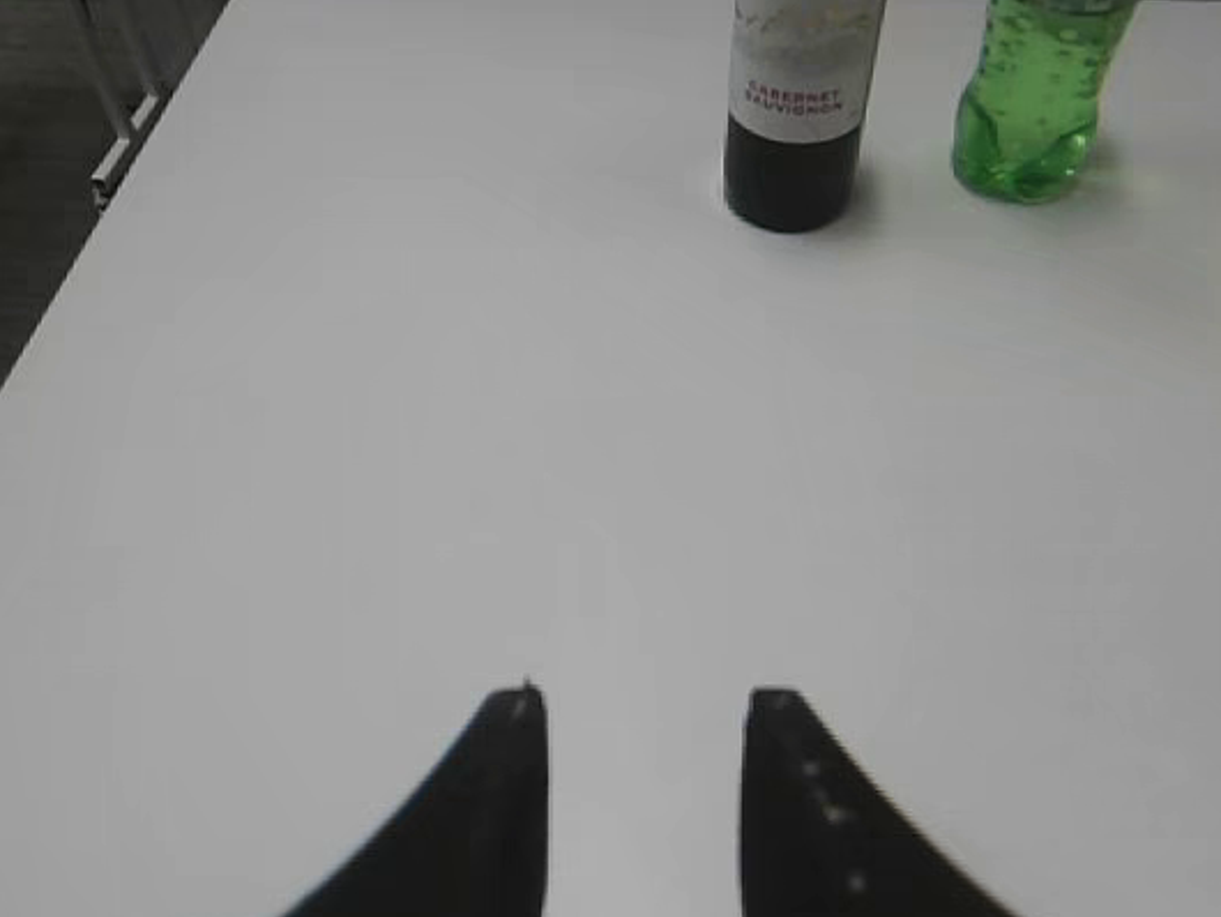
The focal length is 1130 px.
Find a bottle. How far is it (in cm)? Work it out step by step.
Position in the image: (1060, 10)
Edges: (981, 53), (1102, 83)
Apparent size = sqrt((1102 - 981)^2 + (83 - 53)^2) = 125 px
Actual size ≈ 5.5 cm
Depth = focal length * actual size / apparent size = 1130 * 5.5 / 125 = 49.7 cm
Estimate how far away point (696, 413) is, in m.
0.474
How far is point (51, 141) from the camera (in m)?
1.795
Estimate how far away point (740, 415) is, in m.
0.472
